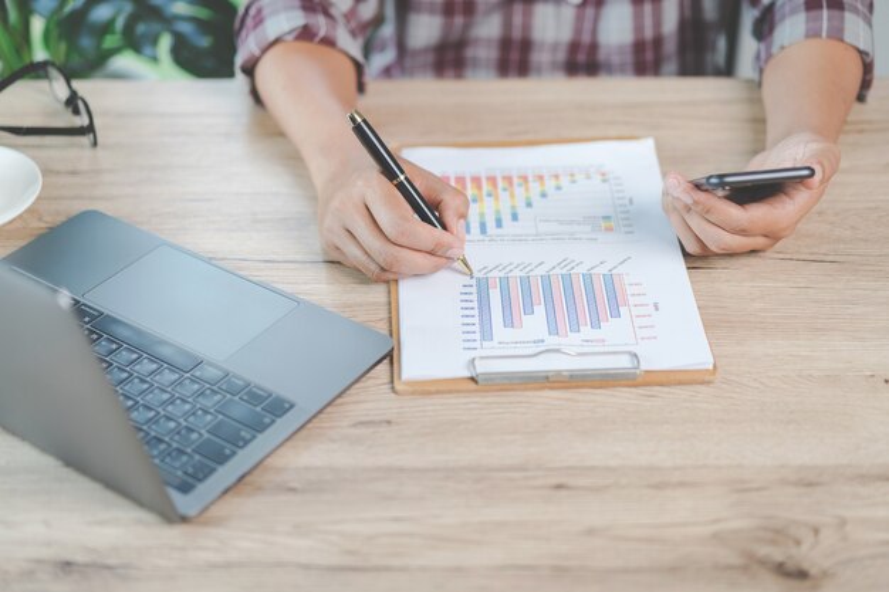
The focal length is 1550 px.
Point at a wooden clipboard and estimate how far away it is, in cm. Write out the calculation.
Pixel: (520, 386)
Endpoints: (389, 284), (710, 381)
Size in pixels = √((710 - 389)² + (381 - 284)²) = 335 px
Actual size ≈ 22.4 cm
Depth = focal length × actual size / size in pixels = 1550 × 22.4 / 335 = 103.6 cm
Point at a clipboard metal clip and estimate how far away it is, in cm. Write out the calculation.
Pixel: (555, 366)
Endpoints: (470, 369), (641, 365)
Size in pixels = √((641 - 470)² + (369 - 365)²) = 171 px
Actual size ≈ 11.4 cm
Depth = focal length × actual size / size in pixels = 1550 × 11.4 / 171 = 103.3 cm
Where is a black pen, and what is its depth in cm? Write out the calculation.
Pixel: (396, 175)
Endpoints: (350, 114), (473, 274)
Size in pixels = √((473 - 350)² + (274 - 114)²) = 202 px
Actual size ≈ 14.7 cm
Depth = focal length × actual size / size in pixels = 1550 × 14.7 / 202 = 112.8 cm
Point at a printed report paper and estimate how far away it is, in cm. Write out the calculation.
Pixel: (554, 263)
Endpoints: (398, 283), (679, 249)
Size in pixels = √((679 - 398)² + (283 - 249)²) = 283 px
Actual size ≈ 20.7 cm
Depth = focal length × actual size / size in pixels = 1550 × 20.7 / 283 = 113.4 cm
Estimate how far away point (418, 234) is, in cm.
110.3
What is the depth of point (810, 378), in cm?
104.7
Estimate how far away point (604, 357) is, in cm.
105.1
